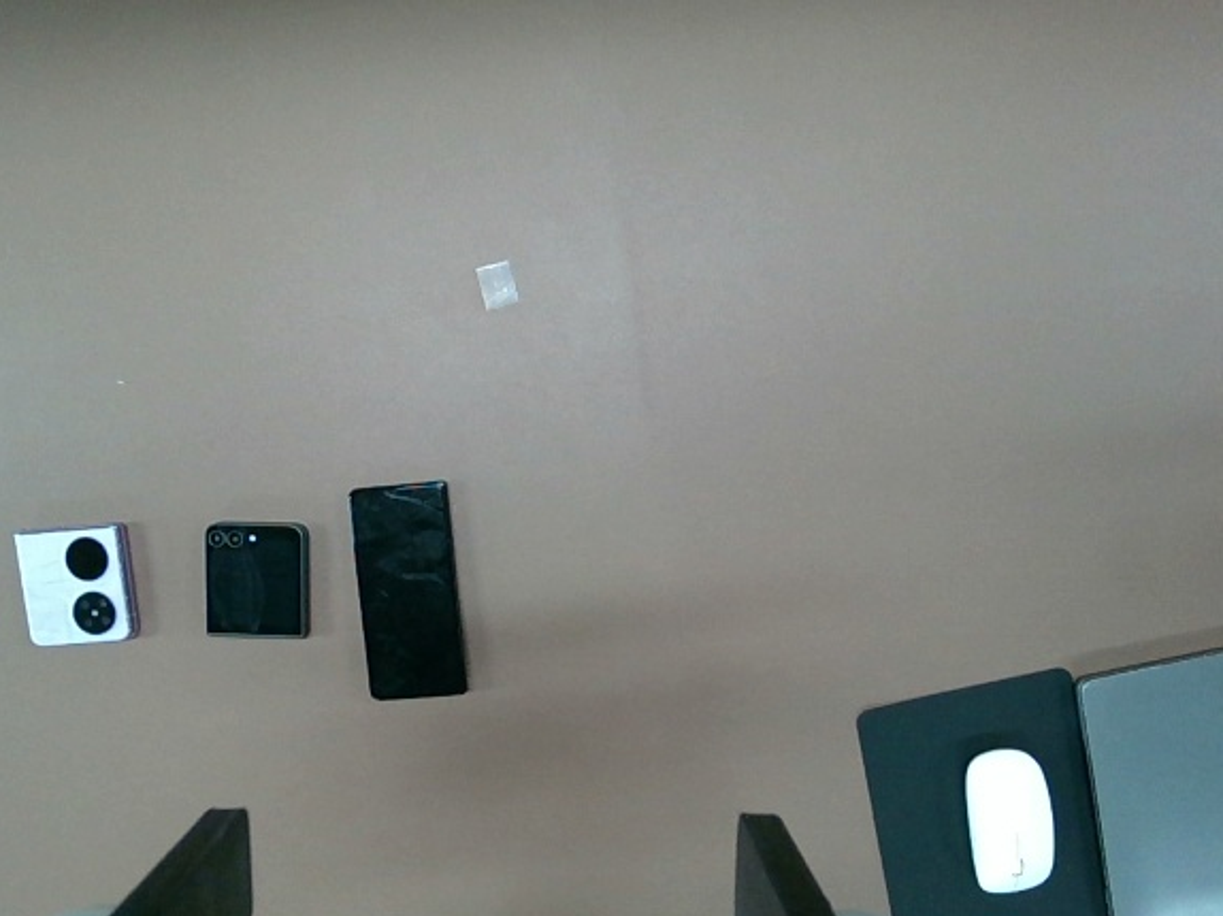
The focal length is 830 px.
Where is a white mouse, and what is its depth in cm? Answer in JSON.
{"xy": [1008, 821], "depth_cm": 61.0}
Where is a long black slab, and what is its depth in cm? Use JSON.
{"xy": [408, 589], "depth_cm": 59.8}
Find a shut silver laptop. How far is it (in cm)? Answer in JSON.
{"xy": [1160, 787], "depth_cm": 61.1}
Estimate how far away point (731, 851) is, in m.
0.626
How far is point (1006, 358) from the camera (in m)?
0.582
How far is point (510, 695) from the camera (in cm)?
61.4
